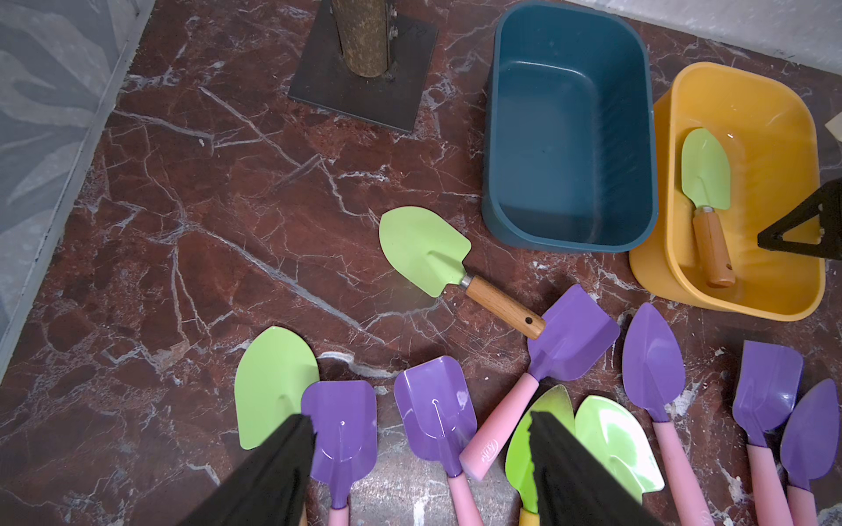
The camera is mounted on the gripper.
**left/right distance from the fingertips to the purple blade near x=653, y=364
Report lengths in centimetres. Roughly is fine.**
Right by 25cm

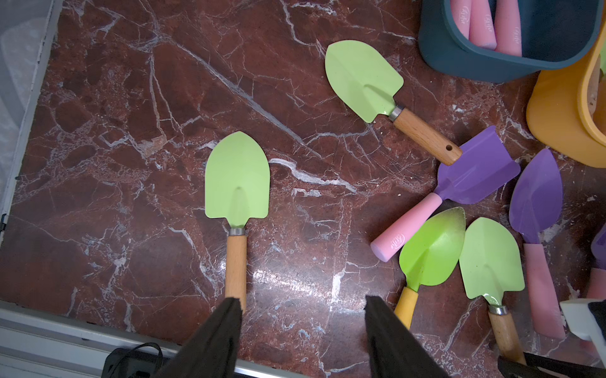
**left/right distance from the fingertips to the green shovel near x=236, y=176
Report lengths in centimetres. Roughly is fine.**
Left by 8cm

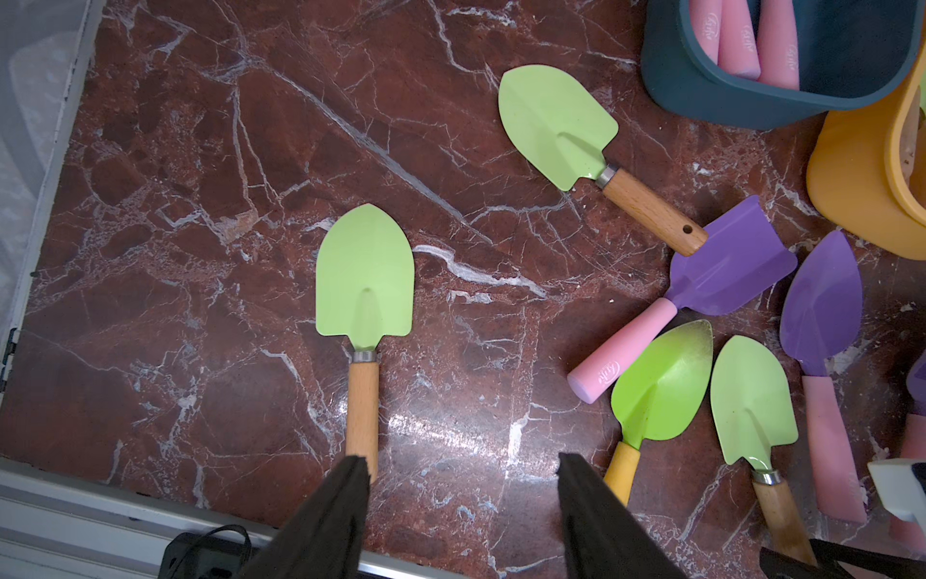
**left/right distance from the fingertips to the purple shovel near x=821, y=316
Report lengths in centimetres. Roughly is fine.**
Right by 31cm

